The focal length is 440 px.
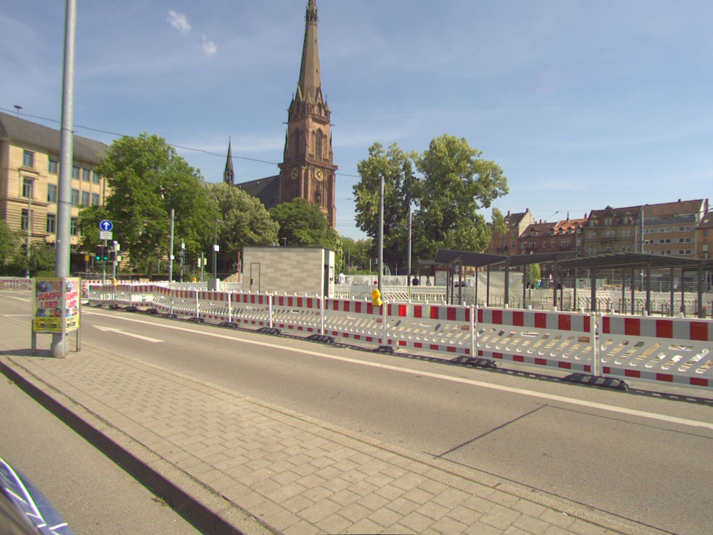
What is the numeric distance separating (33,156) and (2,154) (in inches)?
136

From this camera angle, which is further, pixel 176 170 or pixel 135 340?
pixel 176 170

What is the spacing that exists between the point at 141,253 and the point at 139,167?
11.6 m

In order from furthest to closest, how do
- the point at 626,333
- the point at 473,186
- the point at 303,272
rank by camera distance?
the point at 473,186, the point at 303,272, the point at 626,333

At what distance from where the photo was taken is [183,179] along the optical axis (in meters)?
62.3

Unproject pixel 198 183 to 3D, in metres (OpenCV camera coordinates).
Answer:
(-22.95, -11.92, 66.04)

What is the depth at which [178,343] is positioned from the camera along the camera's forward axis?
1016 centimetres

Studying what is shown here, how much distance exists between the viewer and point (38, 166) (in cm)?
6639

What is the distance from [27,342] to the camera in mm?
8897

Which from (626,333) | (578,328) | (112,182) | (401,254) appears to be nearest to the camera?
(626,333)

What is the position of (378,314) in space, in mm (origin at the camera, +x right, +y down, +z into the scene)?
(494, 1025, 9896)

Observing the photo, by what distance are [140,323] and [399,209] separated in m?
46.1

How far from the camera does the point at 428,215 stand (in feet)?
182

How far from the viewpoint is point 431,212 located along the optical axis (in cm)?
5451

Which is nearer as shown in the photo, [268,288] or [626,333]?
[626,333]

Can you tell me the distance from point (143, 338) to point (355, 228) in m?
51.1

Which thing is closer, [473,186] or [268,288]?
[268,288]

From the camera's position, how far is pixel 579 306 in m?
23.1

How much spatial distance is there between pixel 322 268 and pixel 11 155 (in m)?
64.7

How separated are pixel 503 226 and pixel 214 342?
182 ft

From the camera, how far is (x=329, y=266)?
70.0ft

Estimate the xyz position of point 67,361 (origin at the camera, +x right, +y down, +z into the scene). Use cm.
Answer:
(-430, 137, 685)

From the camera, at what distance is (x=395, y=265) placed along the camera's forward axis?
66.9m
